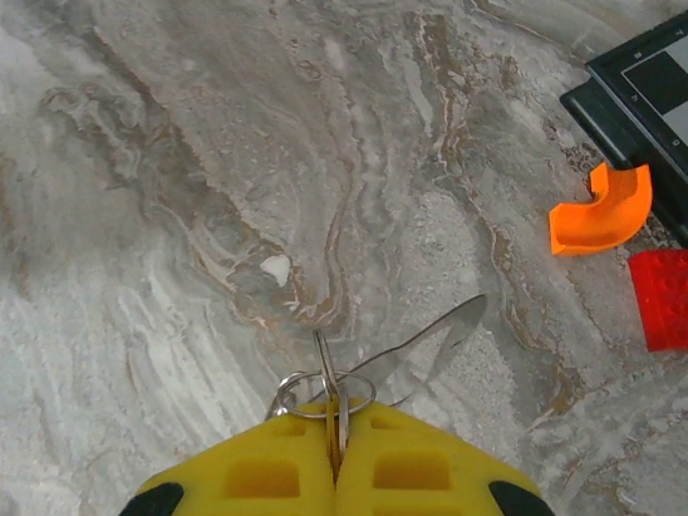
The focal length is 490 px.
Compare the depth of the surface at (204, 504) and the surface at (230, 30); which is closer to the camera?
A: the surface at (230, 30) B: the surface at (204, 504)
B
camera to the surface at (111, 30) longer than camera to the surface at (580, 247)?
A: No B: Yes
B
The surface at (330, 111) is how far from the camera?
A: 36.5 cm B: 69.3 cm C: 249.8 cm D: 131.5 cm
A
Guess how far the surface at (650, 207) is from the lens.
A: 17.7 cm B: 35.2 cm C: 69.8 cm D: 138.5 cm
B
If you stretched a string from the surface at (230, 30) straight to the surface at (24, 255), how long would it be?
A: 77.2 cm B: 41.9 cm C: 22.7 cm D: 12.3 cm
C
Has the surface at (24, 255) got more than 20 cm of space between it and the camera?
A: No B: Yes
B
